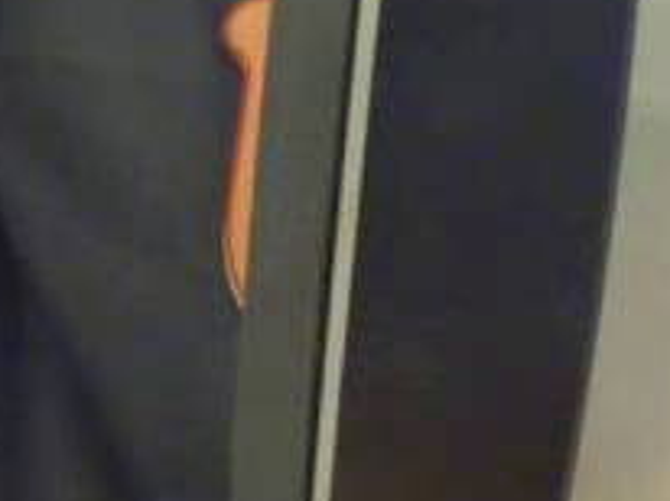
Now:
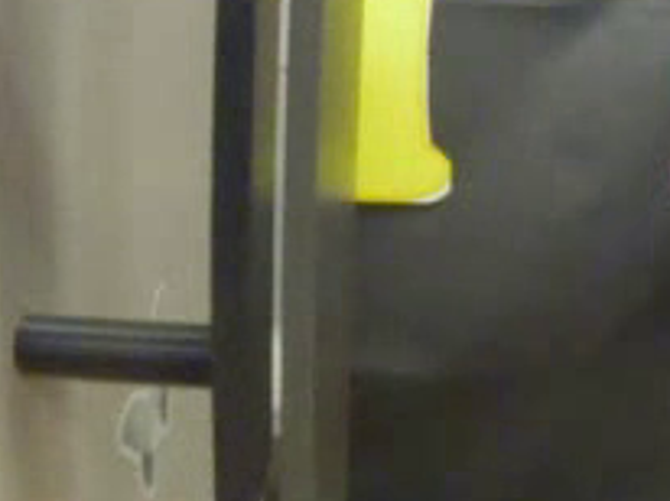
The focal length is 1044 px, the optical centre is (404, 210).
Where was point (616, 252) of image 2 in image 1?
out of view
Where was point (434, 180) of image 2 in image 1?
out of view
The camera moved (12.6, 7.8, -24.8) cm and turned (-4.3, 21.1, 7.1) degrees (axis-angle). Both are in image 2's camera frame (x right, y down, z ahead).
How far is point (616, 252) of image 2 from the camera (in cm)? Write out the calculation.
In image 1: out of view, so can't triangulate
Estimated depth ≈ 84.2 cm
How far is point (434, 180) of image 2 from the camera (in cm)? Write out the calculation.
In image 1: out of view, so can't triangulate
Estimated depth ≈ 84.5 cm
